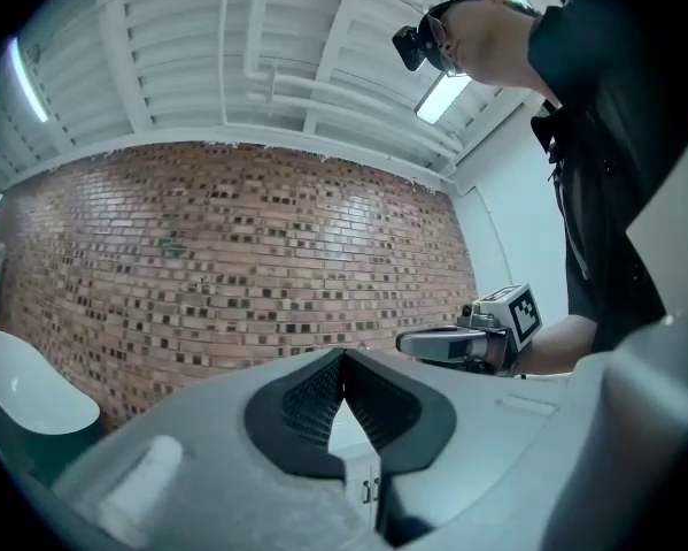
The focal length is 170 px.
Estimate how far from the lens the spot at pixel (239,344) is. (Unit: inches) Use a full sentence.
The range from the camera to the spot at pixel (239,344) is 29.2 in.
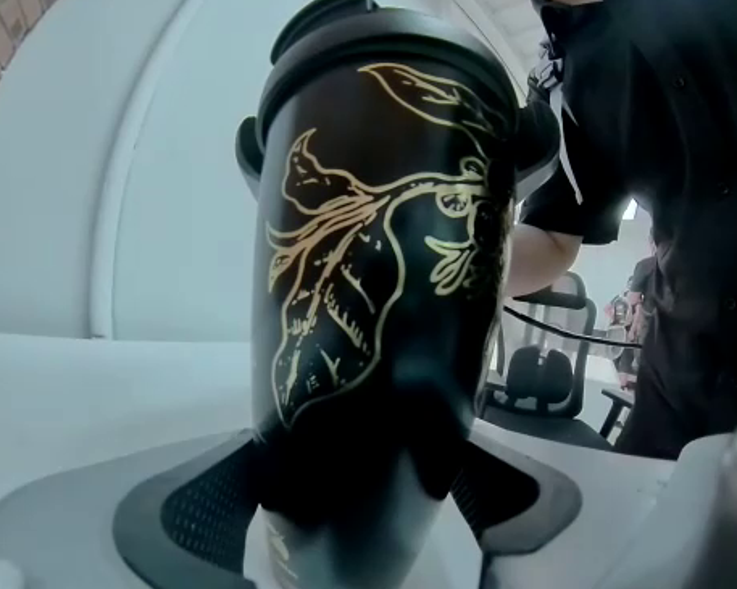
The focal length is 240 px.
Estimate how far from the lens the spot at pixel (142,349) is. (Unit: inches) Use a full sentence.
The range from the camera to the spot at pixel (142,349) is 11.4 in.
